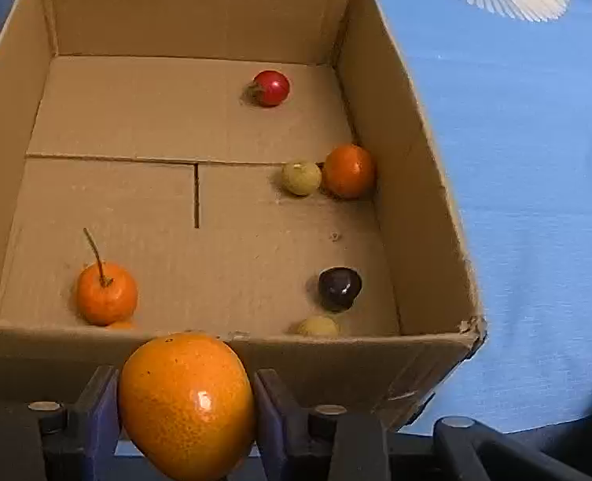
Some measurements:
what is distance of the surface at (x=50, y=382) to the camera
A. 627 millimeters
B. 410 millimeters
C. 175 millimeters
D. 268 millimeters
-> D
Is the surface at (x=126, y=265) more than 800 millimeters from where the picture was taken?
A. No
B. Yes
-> A
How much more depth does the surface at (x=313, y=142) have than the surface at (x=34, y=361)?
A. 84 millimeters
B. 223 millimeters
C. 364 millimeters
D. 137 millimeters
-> B
